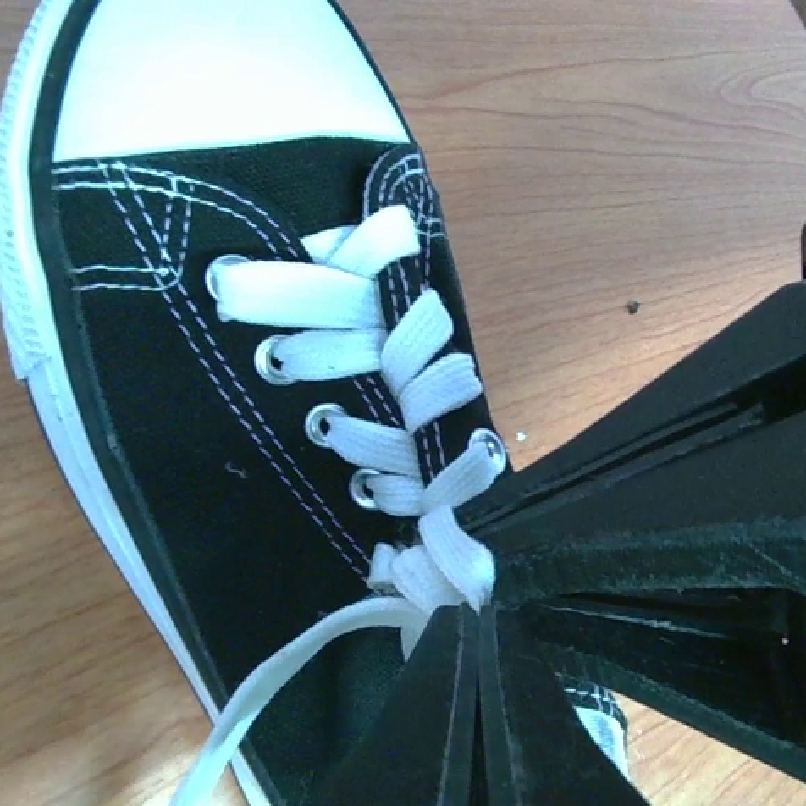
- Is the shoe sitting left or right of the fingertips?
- Left.
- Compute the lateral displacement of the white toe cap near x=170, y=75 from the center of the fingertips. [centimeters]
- Left 5.7 cm.
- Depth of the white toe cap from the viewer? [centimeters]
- 12.0 cm.
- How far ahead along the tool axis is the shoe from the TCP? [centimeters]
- 4.5 cm.
